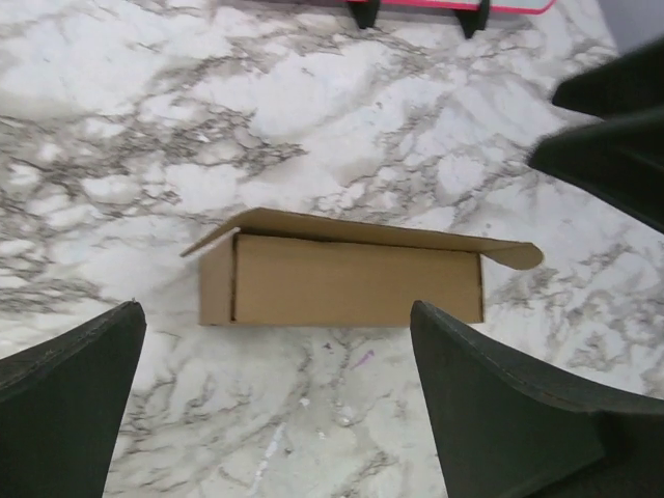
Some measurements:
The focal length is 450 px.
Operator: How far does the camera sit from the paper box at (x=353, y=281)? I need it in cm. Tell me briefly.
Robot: Roughly 27.8 centimetres from the viewpoint.
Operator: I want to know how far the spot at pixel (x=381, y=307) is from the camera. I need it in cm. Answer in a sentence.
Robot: The depth is 28.3 centimetres.
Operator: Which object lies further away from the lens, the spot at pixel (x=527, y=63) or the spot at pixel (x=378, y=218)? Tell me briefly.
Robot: The spot at pixel (x=527, y=63), I'd say.
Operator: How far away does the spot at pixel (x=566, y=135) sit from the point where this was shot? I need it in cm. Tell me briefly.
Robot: 21.0 centimetres or so.
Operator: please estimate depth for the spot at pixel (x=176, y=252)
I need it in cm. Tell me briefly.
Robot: Roughly 32.4 centimetres from the viewpoint.
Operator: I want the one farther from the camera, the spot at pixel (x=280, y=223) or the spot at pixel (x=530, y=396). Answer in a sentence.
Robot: It's the spot at pixel (x=280, y=223).
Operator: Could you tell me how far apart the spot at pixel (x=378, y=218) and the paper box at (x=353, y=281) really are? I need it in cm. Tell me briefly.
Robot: Close to 14.8 centimetres.
